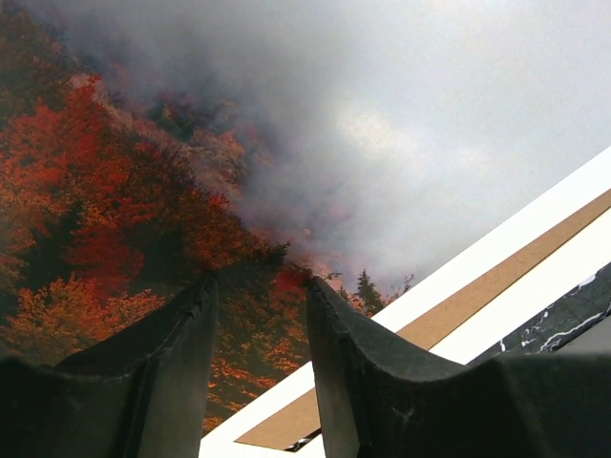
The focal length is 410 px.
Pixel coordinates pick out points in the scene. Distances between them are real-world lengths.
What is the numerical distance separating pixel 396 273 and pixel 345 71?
8.0cm

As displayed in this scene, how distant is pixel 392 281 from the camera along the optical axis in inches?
6.31

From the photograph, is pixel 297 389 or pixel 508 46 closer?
pixel 508 46

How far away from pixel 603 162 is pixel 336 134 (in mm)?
86

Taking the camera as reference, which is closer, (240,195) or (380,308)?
(240,195)

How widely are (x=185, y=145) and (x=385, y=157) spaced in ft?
0.192

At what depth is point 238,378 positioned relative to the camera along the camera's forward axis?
189 millimetres

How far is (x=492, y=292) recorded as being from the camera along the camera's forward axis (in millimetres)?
172

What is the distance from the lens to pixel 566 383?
0.034 meters

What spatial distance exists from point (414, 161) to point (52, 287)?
13.1 centimetres

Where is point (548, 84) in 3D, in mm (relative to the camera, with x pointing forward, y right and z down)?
(118, 65, -39)

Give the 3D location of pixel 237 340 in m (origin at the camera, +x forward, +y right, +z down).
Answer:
(0.171, -0.029, 0.047)

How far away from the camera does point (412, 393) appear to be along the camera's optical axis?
4.6 cm

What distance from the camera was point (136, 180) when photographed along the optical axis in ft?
0.390

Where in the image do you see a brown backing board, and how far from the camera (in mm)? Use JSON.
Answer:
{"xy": [518, 272], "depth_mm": 166}

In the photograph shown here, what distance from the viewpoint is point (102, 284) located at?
0.143m

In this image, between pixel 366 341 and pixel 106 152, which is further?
pixel 106 152

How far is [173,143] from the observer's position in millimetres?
113
